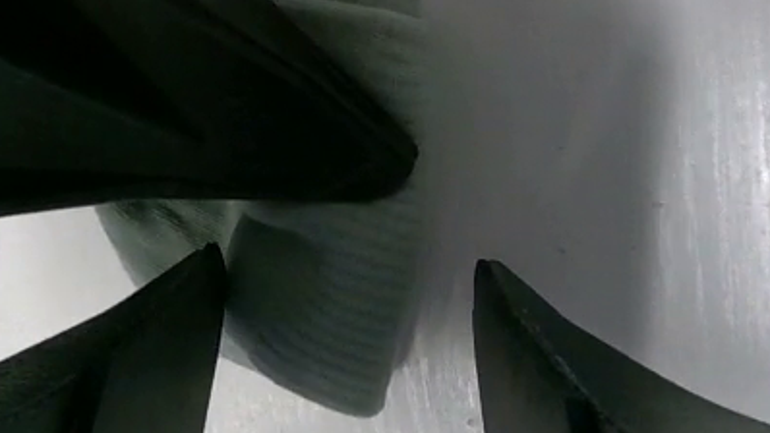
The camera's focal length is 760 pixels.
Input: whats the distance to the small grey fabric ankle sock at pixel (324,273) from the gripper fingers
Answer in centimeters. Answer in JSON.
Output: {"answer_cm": 0.7}
